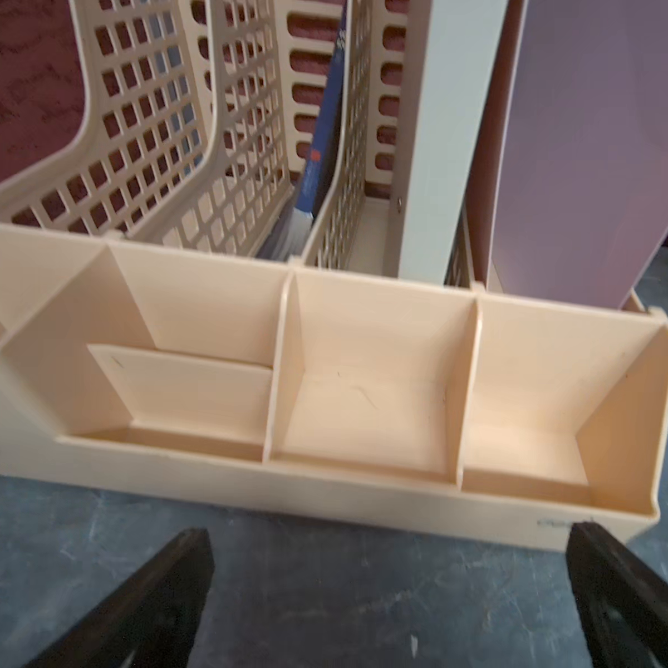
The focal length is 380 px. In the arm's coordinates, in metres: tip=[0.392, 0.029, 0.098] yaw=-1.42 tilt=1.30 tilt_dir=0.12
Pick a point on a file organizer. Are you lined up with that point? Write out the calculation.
File organizer: at (102, 363)
Going straight down, the gripper lands at: (366, 630)
Error right in the picture ≈ -0.118 m
Error up in the picture ≈ 0.073 m
Picture right, in the arm's axes = (cos(yaw), sin(yaw)) = (cos(-1.42), sin(-1.42)) = (0.150, -0.989)
Picture up, in the arm's axes = (-sin(yaw), cos(yaw)) = (0.989, 0.150)
Move = error right × picture right + error up × picture up = -0.118 × (0.150, -0.989) + 0.073 × (0.989, 0.150) = (0.054, 0.128) m
New position = tip + move = (0.392, 0.029) + (0.054, 0.128) = (0.446, 0.157) m
Distance to move = √(0.054² + 0.128²) = 0.139 m
Lined up (within 0.02 m)? 0.139 ≥ 0.02, so no
